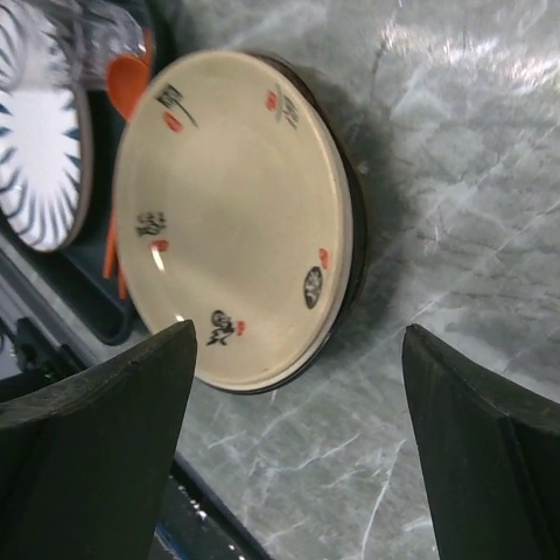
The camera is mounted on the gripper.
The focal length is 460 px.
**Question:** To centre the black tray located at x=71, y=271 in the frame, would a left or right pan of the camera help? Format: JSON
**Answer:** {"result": "left"}

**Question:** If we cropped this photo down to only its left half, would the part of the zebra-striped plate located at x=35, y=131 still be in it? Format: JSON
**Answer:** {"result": "yes"}

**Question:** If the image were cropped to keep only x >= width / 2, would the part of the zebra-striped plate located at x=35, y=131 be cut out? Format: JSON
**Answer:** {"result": "yes"}

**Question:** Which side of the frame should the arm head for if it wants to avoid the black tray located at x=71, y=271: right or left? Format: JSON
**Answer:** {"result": "right"}

